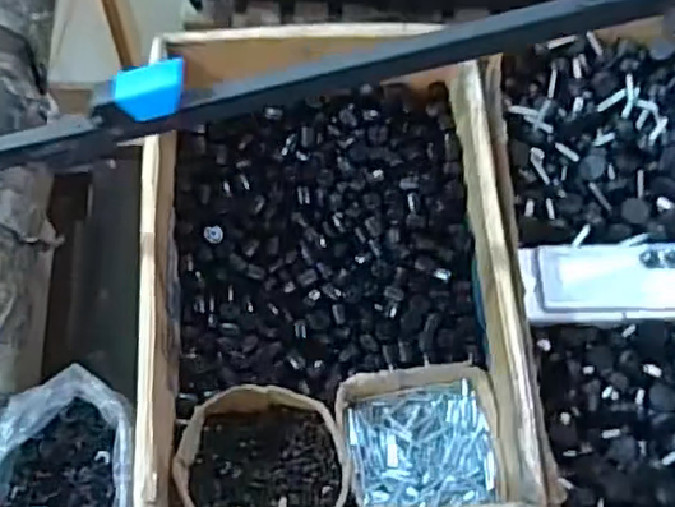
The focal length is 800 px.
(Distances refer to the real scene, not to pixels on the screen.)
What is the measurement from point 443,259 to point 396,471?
232 millimetres

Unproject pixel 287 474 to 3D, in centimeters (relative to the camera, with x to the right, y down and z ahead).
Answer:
(-5.0, 22.1, 78.6)

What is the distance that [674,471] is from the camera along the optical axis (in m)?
0.780

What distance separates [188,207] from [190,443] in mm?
276

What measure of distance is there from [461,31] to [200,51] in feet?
1.140

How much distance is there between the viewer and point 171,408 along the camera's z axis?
801mm

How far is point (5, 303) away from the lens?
73.2cm

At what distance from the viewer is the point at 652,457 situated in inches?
31.21

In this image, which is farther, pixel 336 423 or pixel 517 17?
pixel 336 423

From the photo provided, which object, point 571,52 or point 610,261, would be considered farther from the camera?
point 571,52

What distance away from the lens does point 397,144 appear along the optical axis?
92.7 cm

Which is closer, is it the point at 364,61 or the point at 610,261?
the point at 364,61

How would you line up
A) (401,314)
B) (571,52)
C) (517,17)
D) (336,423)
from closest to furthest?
(517,17) → (336,423) → (401,314) → (571,52)

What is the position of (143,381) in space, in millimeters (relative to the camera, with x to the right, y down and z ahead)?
(-174, 114, 700)

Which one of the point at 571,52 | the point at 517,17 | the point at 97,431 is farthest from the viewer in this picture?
the point at 571,52

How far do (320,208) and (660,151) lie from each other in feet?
1.307

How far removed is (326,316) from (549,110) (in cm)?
36.5

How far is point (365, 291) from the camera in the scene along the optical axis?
88.7 cm

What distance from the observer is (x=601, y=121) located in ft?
3.175

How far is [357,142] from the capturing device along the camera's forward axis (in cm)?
93.5

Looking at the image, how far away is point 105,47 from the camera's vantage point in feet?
4.656

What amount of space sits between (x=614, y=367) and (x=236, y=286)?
1.359 feet

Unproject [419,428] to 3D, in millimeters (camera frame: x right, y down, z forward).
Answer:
(85, 182, 826)
